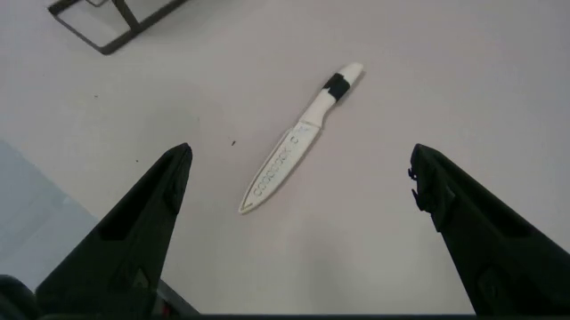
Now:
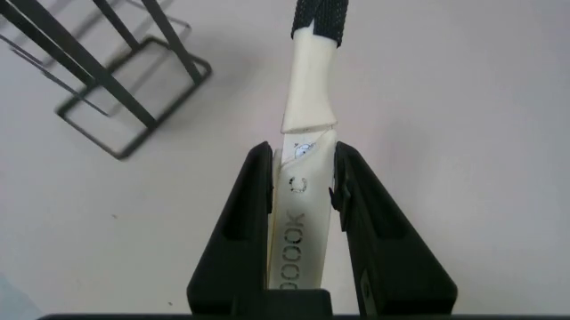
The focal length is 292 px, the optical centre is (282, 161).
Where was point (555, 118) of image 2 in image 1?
[467, 56]
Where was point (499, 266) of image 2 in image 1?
[399, 153]
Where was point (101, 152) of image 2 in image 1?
[87, 47]
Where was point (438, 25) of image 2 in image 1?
out of view
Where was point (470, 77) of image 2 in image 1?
[409, 19]
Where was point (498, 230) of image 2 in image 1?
[404, 129]
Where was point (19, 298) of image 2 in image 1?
[7, 150]
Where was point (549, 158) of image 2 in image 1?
[455, 83]
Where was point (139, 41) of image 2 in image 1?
out of view
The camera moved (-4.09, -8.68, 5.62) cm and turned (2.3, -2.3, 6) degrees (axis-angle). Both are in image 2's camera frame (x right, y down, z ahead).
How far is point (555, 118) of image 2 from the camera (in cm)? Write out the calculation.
Match in image 1: (467, 56)
Lens distortion: small
With the camera's turn undone = (467, 56) rotated by (-2.3, 2.3, -6) degrees = (469, 47)
Parallax in x = 469 - 555 = -86 px
Pixels from centre = 469 - 282 = 187 px
Depth = (focal length * move right - pixels from centre * move ahead) / parallax = (292 * (-4.09) - 187 * 5.62) / (-86) = (-1194.28 - 1050.94) / (-86) = -2245.22 / (-86) = 26.1 cm
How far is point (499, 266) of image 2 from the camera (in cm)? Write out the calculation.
Match in image 1: (399, 153)
Lens distortion: small
With the camera's turn undone = (399, 153) rotated by (-2.3, 2.3, -6) degrees = (412, 152)
Parallax in y = 152 - 266 = -114 px
Pixels from centre = 152 - 161 = -9 px
Depth = (focal length * move down - pixels from centre * move ahead) / parallax = (292 * (-8.68) - (-9) * 5.62) / (-114) = (-2534.56 - (-50.58)) / (-114) = -2483.98 / (-114) = 21.8 cm
